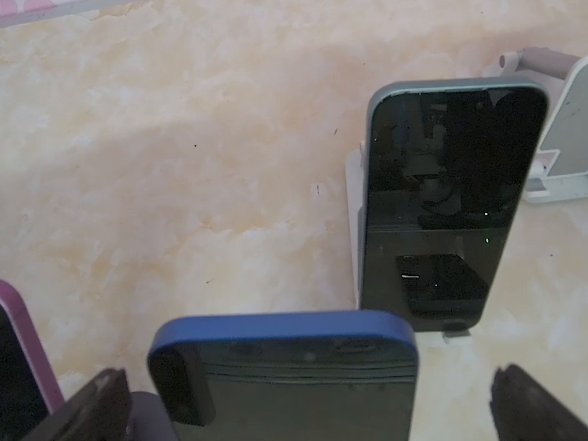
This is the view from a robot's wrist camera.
If the blue-edged phone seen at [289, 393] were nudged slightly to the right from the camera's view, would the blue-edged phone seen at [289, 393] and the larger phone seen at [452, 132] end up closer together or further apart? -> Closer together
If the image were spun a whole turn in its own plane, would the larger phone seen at [452, 132] lie to the right or left of the blue-edged phone seen at [289, 393]? -> Right
Suppose a depth sensor's output is colored so far things are bright and near things are dark. Which of the larger phone seen at [452, 132] or the blue-edged phone seen at [289, 393] shows up darker? -> The blue-edged phone
